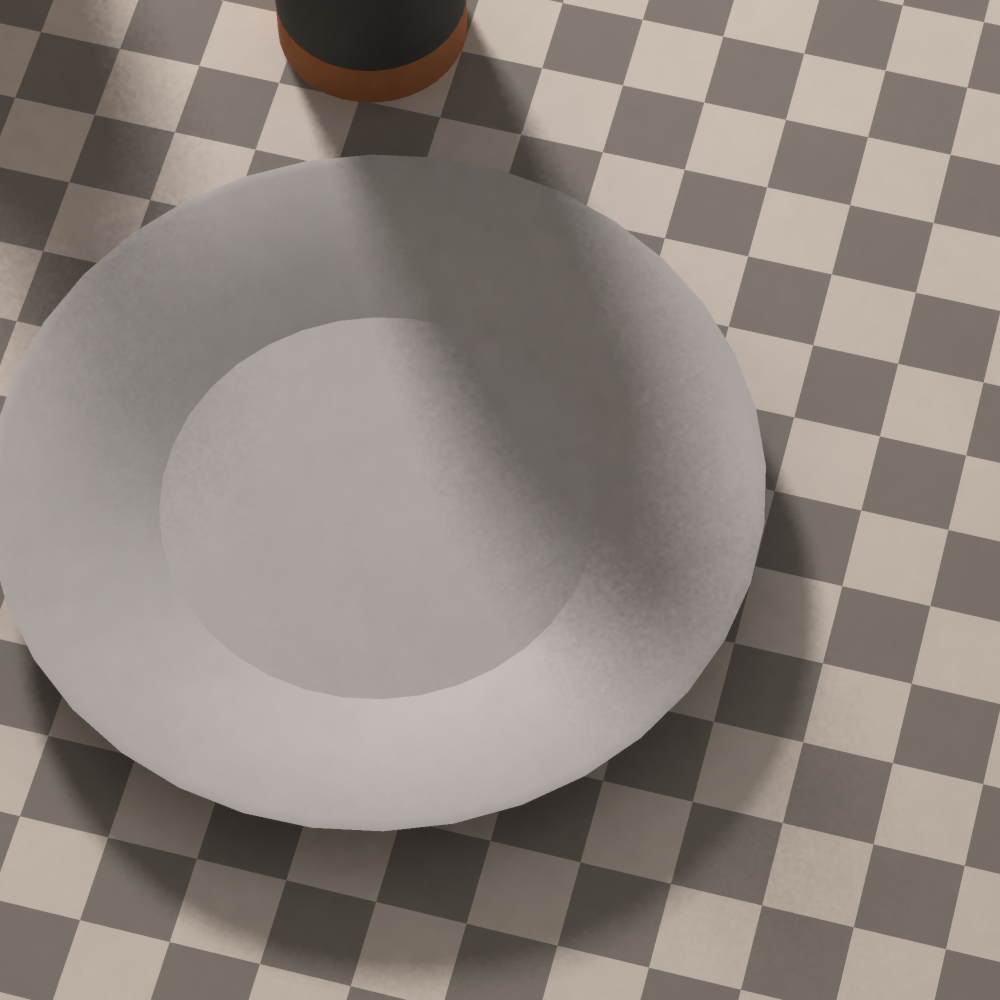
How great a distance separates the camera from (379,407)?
1.06m

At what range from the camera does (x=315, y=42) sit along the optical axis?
109.3 cm

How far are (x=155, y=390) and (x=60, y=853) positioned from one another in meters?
0.13

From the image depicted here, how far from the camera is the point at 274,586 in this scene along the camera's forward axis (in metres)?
1.03

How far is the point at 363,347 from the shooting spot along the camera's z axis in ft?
3.50

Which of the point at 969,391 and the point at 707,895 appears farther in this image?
the point at 969,391

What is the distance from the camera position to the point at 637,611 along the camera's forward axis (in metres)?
1.02

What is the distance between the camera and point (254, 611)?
1.03 metres

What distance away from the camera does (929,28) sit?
1.12m

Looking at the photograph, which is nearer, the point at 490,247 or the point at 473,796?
the point at 473,796

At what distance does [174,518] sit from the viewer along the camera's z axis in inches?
40.99

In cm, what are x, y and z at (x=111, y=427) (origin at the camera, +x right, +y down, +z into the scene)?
(-10.1, -1.9, 104.8)

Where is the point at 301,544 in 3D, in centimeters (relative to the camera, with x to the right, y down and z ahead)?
(-5.1, 1.1, 103.7)

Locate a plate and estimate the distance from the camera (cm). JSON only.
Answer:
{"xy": [378, 492], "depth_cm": 104.5}

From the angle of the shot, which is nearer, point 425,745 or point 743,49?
point 425,745

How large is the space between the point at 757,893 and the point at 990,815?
62 millimetres

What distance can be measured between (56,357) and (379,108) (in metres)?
0.12

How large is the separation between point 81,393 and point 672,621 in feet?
0.55
